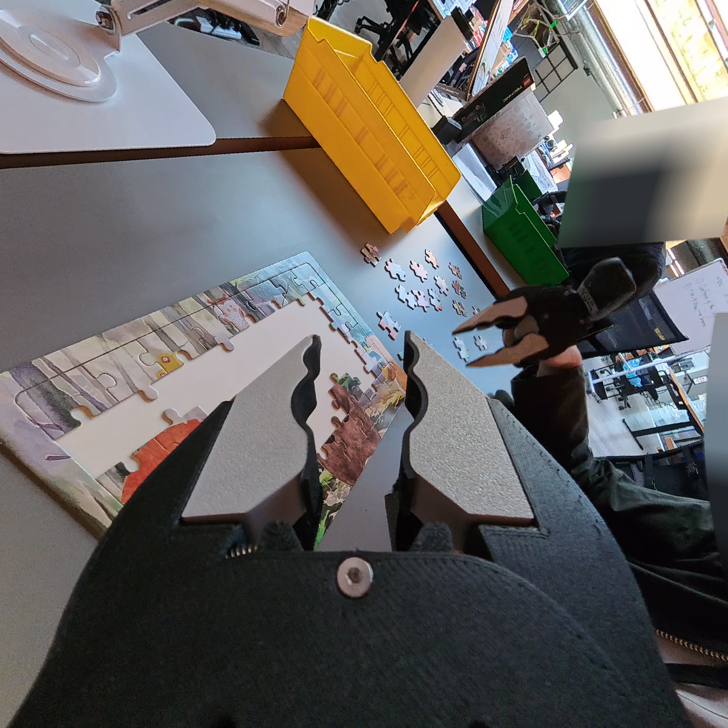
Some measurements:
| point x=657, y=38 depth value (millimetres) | 4096 |
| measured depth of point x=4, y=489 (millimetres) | 152 |
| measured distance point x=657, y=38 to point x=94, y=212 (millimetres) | 7084 |
